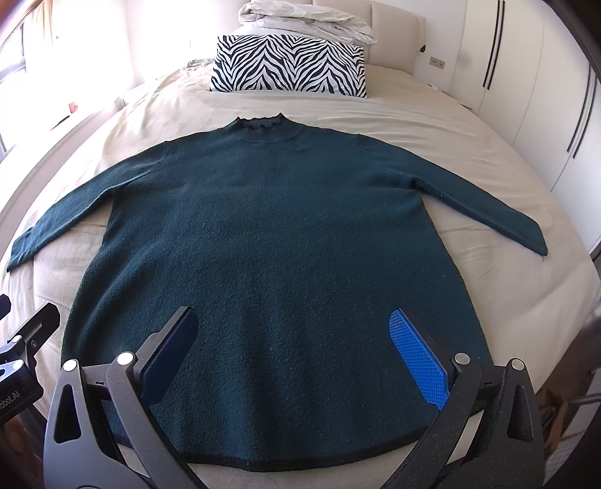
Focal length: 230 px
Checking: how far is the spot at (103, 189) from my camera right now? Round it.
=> 13 inches
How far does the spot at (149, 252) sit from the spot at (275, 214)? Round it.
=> 7 inches
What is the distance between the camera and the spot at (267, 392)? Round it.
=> 7 inches
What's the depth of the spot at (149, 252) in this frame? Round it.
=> 10 inches
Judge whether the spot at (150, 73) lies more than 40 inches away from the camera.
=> yes
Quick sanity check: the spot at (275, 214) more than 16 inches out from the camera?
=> no
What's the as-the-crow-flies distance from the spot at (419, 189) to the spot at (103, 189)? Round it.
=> 23 inches
